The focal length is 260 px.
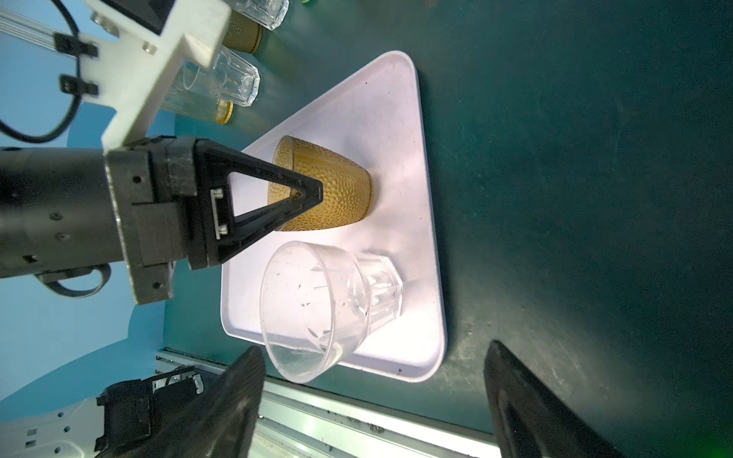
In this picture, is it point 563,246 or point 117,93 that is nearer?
point 117,93

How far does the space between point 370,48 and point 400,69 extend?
2.22 inches

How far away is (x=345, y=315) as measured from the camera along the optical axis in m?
0.155

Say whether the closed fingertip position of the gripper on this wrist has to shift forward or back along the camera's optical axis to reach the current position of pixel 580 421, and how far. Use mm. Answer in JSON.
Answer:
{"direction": "back", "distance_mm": 32}

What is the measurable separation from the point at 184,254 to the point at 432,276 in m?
0.167

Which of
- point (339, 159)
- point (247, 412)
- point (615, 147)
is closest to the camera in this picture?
point (247, 412)

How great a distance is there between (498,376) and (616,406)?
114mm

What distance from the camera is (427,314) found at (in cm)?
20.7

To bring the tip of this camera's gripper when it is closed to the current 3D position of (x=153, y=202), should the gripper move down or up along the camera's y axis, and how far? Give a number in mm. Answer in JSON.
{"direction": "up", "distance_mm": 54}

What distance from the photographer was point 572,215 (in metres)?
0.157

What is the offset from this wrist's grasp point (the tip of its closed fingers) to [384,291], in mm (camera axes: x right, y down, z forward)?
(13, 9, 107)

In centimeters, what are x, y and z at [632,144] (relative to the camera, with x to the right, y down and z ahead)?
(14.7, -3.4, 14.4)

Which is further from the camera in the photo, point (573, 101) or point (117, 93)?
point (573, 101)

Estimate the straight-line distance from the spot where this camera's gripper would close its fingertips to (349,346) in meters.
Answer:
0.075

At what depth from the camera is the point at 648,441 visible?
13.0 cm

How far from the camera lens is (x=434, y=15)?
233mm

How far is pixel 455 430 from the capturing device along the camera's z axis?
188 millimetres

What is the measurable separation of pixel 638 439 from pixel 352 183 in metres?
0.221

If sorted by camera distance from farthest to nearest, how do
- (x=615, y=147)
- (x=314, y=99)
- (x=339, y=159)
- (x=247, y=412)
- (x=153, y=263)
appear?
(x=314, y=99)
(x=339, y=159)
(x=615, y=147)
(x=153, y=263)
(x=247, y=412)

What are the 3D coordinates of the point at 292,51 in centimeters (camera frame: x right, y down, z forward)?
(-11.4, -22.1, 38.3)

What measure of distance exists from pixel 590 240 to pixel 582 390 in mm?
80

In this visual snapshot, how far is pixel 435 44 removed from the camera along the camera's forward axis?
0.753 feet

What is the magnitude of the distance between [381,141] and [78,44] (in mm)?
203

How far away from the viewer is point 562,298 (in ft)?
0.514

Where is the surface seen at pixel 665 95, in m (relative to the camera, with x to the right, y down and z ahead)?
(0.159, -0.057, 0.137)

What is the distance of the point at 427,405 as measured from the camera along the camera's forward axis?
20.3 cm
